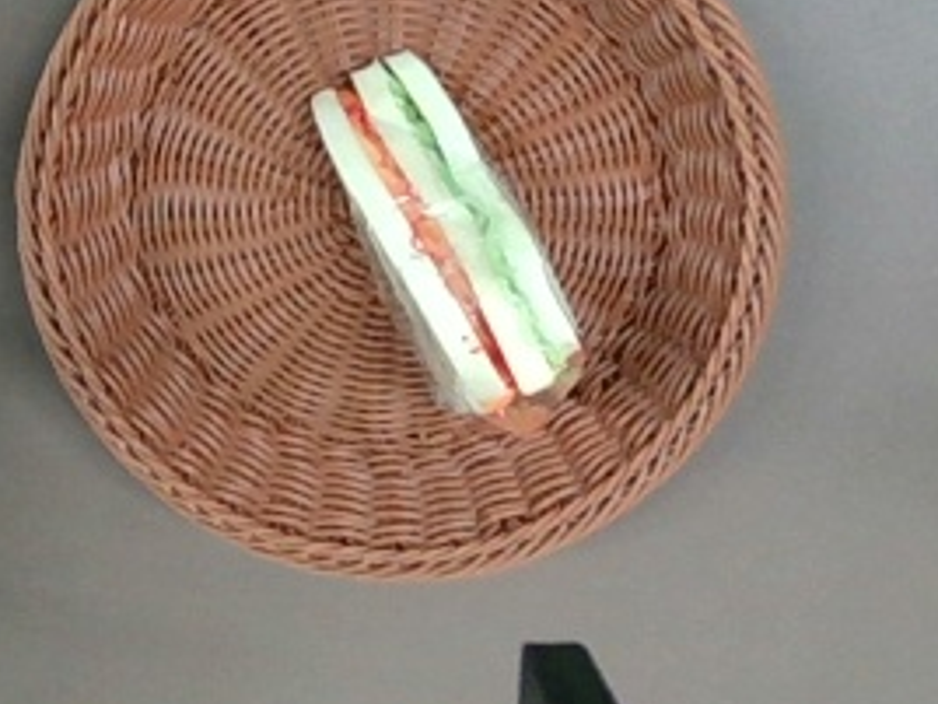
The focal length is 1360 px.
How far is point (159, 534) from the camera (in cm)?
61.6
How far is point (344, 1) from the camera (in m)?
0.543
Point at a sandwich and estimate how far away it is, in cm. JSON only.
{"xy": [453, 232], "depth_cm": 48.2}
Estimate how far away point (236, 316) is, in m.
0.576
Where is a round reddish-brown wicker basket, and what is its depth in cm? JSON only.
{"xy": [190, 232], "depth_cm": 57.0}
